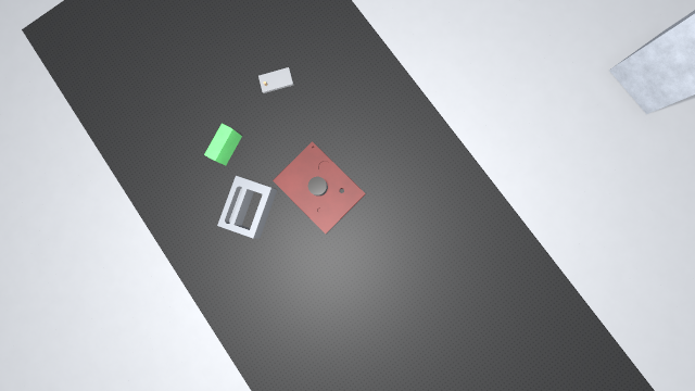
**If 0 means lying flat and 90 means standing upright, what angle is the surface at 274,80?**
0°

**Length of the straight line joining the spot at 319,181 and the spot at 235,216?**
21.4 cm

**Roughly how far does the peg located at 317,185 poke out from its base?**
3.0 cm

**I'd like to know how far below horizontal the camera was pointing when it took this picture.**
84°

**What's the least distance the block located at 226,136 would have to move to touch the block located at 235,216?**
5.7 cm

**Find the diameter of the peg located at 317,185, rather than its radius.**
4.4 cm

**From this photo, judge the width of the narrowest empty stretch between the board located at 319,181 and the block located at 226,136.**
12.9 cm

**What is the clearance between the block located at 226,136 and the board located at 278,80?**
12.3 cm

